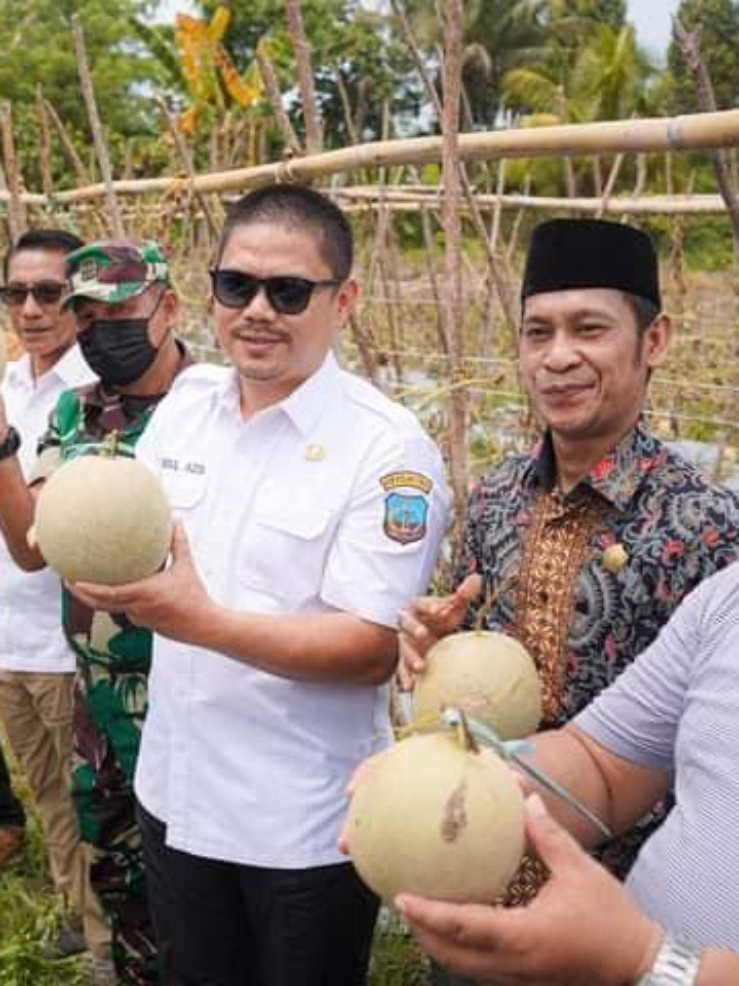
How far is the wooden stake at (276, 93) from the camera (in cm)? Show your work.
Endpoints: (258, 44), (294, 155)
Physical size ~ 32.3 cm
Apparent size = sqrt((294 - 258)**2 + (155 - 44)**2) = 117 px
Focal length ~ 1100 px
Distance = focal length * physical size / apparent size = 1100 * 32.3 / 117 = 303.7 cm
